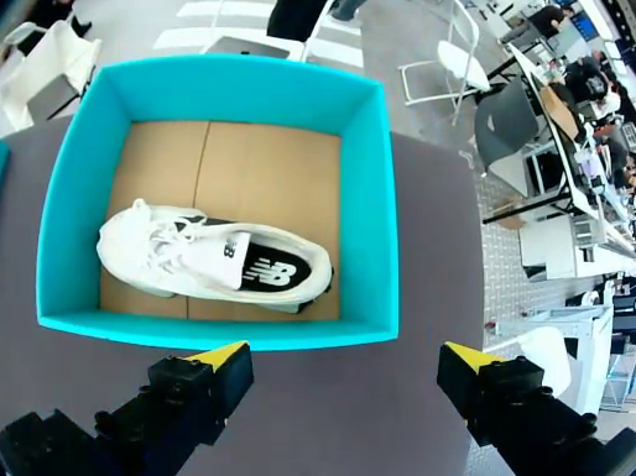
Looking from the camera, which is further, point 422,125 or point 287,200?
point 422,125

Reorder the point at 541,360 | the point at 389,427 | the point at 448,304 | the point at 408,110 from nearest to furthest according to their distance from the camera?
the point at 389,427, the point at 448,304, the point at 541,360, the point at 408,110

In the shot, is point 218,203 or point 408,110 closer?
point 218,203

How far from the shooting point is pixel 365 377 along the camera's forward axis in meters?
0.345

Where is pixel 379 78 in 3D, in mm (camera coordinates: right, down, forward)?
(391, -1120, 1535)

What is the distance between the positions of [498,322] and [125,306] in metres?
1.784

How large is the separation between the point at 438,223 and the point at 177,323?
1.458 ft

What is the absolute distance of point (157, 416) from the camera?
4.6 centimetres

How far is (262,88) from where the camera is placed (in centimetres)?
29.1

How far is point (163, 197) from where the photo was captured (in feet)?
1.036

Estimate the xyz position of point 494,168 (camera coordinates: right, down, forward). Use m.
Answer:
(0.822, -0.345, 0.999)

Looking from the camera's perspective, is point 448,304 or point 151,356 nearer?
point 151,356

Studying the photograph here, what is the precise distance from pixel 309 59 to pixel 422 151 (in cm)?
138.8

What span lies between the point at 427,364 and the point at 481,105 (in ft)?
4.267

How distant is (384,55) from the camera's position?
1621 mm

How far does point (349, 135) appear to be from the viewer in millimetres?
363

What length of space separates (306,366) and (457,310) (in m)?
0.291

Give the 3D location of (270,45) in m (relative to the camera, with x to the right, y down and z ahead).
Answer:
(-0.214, -0.772, 0.824)

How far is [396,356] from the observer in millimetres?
365

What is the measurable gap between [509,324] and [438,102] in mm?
1678

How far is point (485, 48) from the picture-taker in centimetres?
239.9

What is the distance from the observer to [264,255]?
29.7 centimetres

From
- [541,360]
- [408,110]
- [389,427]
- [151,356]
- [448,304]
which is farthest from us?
[408,110]
